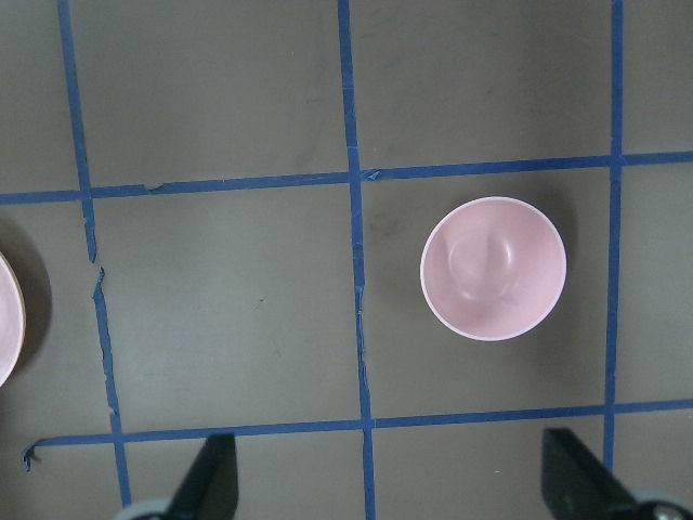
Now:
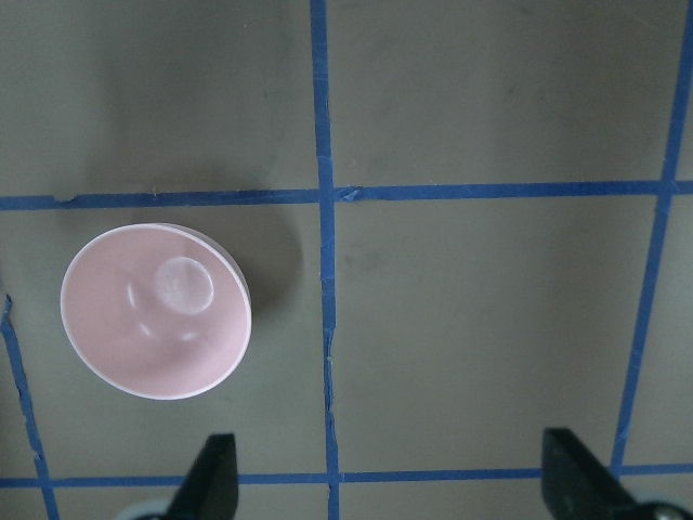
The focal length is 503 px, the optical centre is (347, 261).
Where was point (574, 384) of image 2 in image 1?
[563, 328]
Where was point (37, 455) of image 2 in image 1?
[113, 411]
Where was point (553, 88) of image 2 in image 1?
[521, 88]
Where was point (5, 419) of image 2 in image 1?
[89, 379]
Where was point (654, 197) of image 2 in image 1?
[608, 169]
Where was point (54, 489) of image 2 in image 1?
[125, 443]
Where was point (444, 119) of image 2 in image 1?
[441, 115]
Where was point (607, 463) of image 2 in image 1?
[602, 403]
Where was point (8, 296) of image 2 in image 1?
[101, 268]
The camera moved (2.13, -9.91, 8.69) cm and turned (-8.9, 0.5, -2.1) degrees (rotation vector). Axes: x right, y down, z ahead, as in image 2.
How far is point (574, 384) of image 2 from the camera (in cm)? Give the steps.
In image 1: (563, 328)
Lens distortion: small
Without the rotation = (563, 328) rotated by (8.9, -0.5, 2.1) degrees = (555, 257)
Parallax in y = 257 - 384 = -127 px
Pixels from centre = 257 - 261 = -4 px
Depth = (focal length * move down - pixels from centre * move ahead) / parallax = (503 * (-9.91) - (-4) * 8.69) / (-127) = (-4984.73 - (-34.76)) / (-127) = -4949.97 / (-127) = 39.0 cm
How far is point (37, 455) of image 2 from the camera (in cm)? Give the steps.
In image 1: (113, 411)
Lens distortion: small
Without the rotation = (113, 411) rotated by (8.9, -0.5, 2.1) degrees = (111, 321)
Parallax in y = 321 - 455 = -134 px
Pixels from centre = 321 - 261 = 60 px
Depth = (focal length * move down - pixels from centre * move ahead) / parallax = (503 * (-9.91) - 60 * 8.69) / (-134) = (-4984.73 - 521.4) / (-134) = -5506.13 / (-134) = 41.1 cm
